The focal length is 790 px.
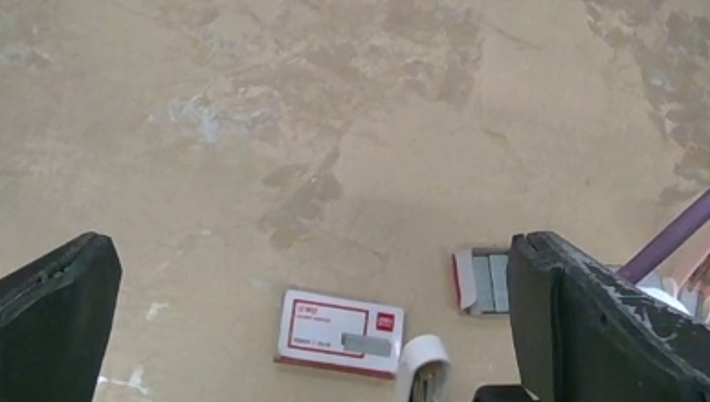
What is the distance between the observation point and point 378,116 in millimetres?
512

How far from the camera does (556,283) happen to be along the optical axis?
12.6 centimetres

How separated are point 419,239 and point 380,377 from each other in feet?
0.282

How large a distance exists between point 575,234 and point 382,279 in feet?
0.439

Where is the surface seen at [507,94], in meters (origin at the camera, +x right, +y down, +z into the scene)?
(0.105, -0.074, 0.538)

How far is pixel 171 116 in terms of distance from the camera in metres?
0.482

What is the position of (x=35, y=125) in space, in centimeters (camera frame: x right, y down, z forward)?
(-18.8, -4.5, 46.3)

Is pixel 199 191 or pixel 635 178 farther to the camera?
pixel 635 178

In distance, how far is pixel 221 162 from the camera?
479 millimetres

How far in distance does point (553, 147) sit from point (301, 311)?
0.684 feet

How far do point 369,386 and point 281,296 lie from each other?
2.78 inches

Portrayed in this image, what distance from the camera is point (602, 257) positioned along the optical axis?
1.680ft

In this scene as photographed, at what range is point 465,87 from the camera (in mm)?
532

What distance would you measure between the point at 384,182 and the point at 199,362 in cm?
15.4

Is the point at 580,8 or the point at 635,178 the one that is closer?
the point at 635,178

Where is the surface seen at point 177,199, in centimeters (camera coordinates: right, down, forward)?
(-10.4, -0.2, 46.7)

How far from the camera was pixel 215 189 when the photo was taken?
1.551ft

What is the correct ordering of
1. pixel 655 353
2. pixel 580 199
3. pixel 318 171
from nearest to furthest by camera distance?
pixel 655 353, pixel 318 171, pixel 580 199

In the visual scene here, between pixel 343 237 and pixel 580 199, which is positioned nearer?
pixel 343 237

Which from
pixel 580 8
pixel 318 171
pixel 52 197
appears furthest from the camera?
pixel 580 8

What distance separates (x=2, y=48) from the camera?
0.474 meters

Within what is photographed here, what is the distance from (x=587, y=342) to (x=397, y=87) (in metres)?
0.421

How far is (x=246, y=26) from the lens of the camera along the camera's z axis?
51.2 cm
